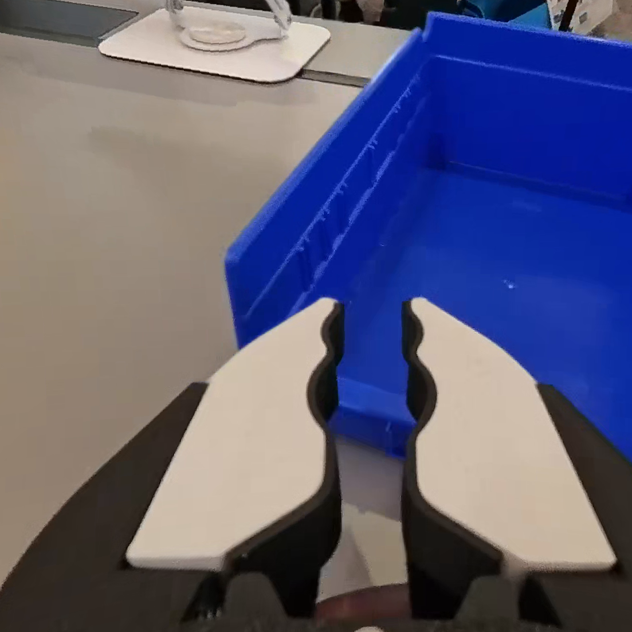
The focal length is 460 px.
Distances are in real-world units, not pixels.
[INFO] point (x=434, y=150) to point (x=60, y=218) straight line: 28.8 cm
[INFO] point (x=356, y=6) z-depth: 216.8 cm
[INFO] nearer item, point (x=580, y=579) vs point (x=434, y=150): point (x=580, y=579)
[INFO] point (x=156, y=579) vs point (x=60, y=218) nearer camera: point (x=156, y=579)
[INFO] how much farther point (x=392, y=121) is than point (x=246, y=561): 22.4 cm
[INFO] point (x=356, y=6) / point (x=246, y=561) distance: 255.1 cm
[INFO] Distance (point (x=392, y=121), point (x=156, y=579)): 28.2 cm
